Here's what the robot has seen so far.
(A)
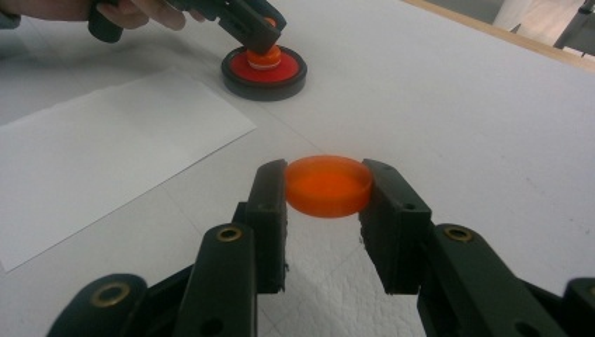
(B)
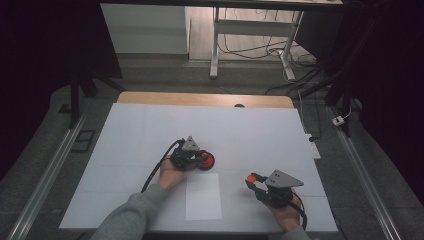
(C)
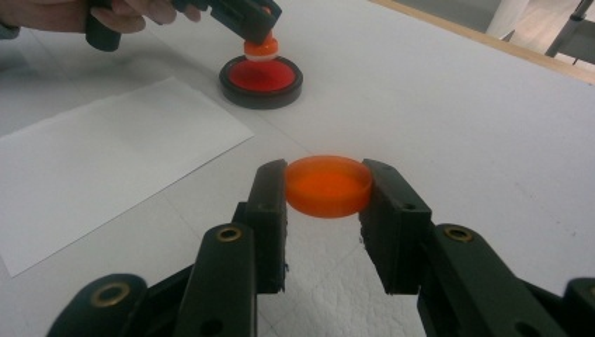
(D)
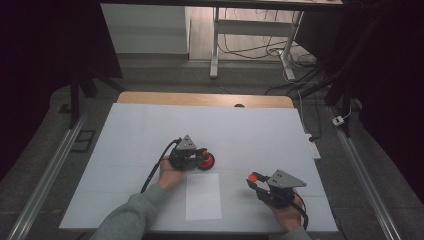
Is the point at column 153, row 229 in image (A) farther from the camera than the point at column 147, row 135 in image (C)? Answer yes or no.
no

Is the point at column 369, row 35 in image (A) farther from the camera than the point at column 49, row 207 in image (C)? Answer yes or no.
yes

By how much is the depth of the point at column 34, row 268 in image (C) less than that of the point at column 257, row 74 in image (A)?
9.5 cm

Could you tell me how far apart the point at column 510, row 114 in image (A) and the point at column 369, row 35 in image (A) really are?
15.9 cm

